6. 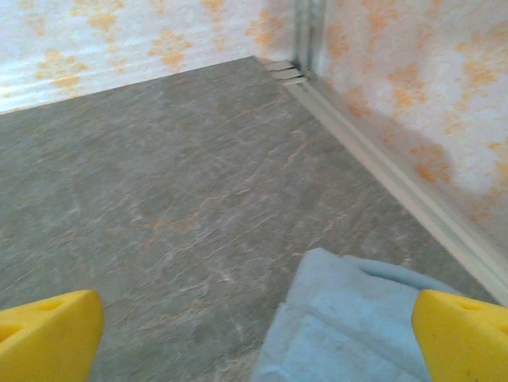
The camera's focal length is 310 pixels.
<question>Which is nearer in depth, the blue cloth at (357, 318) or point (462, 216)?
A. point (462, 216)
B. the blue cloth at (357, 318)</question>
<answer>B. the blue cloth at (357, 318)</answer>
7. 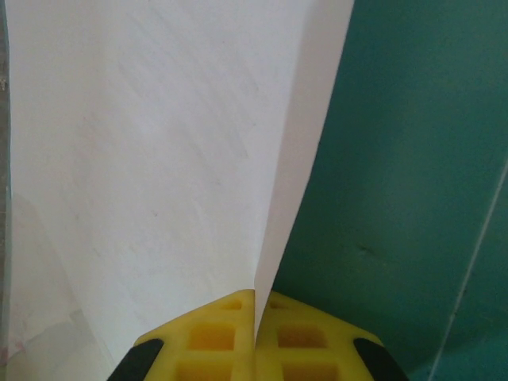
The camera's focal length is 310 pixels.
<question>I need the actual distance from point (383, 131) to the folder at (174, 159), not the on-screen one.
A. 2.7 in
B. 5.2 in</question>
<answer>A. 2.7 in</answer>
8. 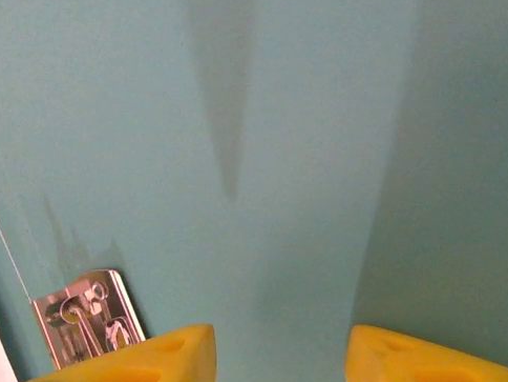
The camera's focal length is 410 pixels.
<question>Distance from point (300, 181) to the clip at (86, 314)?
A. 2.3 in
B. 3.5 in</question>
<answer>B. 3.5 in</answer>
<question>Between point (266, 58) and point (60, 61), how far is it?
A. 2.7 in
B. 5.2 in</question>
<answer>A. 2.7 in</answer>
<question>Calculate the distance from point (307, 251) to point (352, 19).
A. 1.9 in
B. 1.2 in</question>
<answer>A. 1.9 in</answer>
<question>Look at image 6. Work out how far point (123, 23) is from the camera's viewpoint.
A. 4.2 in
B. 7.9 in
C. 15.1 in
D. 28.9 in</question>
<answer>C. 15.1 in</answer>
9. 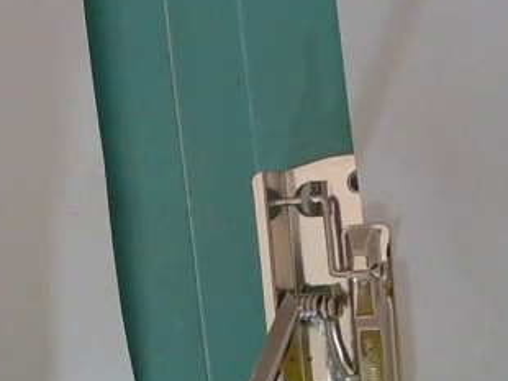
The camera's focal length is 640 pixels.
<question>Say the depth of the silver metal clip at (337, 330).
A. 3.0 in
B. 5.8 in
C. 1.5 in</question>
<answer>B. 5.8 in</answer>
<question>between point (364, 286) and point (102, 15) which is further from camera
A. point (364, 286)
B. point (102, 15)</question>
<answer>B. point (102, 15)</answer>
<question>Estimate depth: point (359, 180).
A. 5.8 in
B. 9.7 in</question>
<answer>A. 5.8 in</answer>
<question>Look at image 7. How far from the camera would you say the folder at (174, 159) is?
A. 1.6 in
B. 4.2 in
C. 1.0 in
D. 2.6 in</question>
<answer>B. 4.2 in</answer>
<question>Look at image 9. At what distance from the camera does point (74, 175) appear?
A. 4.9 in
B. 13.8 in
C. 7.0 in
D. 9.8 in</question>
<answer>C. 7.0 in</answer>
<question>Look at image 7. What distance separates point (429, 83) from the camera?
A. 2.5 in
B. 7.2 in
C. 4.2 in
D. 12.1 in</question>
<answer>A. 2.5 in</answer>
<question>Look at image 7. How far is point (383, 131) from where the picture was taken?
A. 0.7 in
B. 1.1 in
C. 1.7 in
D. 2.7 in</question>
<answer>D. 2.7 in</answer>
